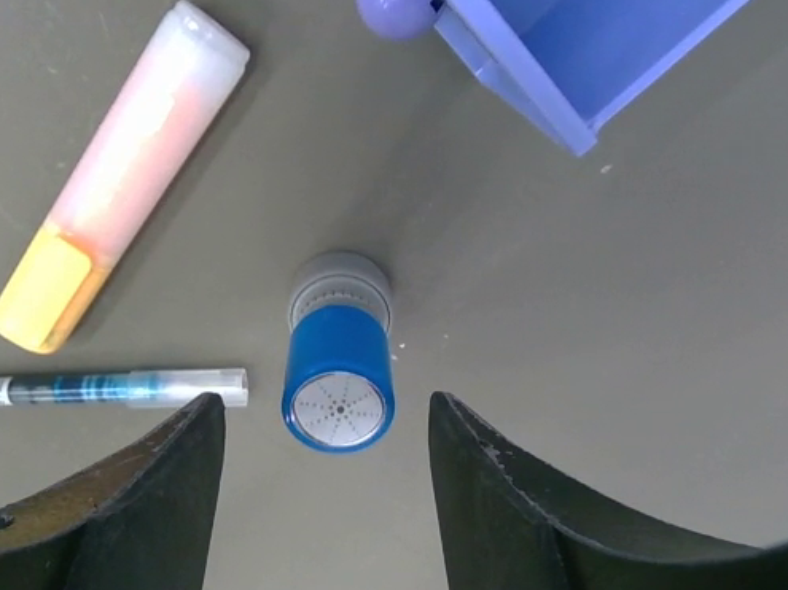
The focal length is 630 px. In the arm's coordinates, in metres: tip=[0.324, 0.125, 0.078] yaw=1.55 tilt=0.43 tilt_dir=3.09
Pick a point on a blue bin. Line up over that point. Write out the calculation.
Blue bin: at (565, 23)
Where the gripper would land: (325, 407)
Offset right in the image ≈ 0.056 m
Offset up in the image ≈ 0.084 m
Image right, in the arm's axes = (cos(yaw), sin(yaw)) = (cos(1.55), sin(1.55)) = (0.021, 1.000)
Image up, in the arm's axes = (-sin(yaw), cos(yaw)) = (-1.000, 0.021)
Move = offset right · image right + offset up · image up = 0.056 · (0.021, 1.000) + 0.084 · (-1.000, 0.021) = (-0.083, 0.058) m
Goal = tip + move = (0.324, 0.125) + (-0.083, 0.058) = (0.241, 0.183) m
Length of the move = √((-0.083)² + 0.058²) = 0.101 m
Already lined up (within 0.02 m)? 0.101 ≥ 0.02, so no
